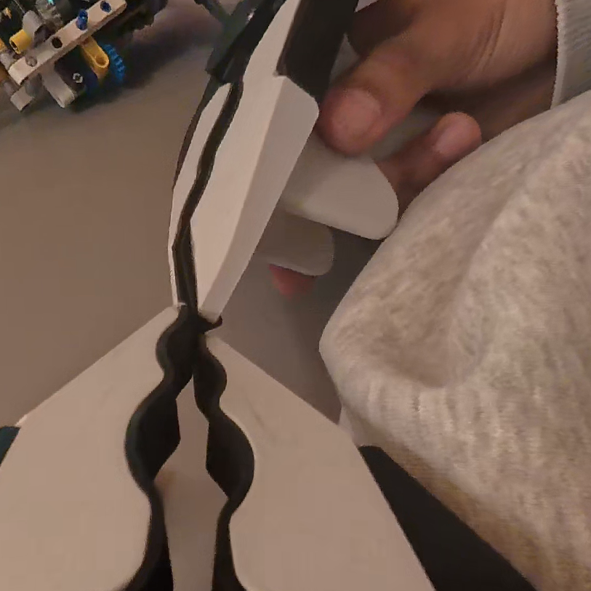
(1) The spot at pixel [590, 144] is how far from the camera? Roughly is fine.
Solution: 0.15 m
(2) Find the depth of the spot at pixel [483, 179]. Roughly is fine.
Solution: 0.17 m
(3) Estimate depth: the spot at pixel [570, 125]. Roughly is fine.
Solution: 0.16 m
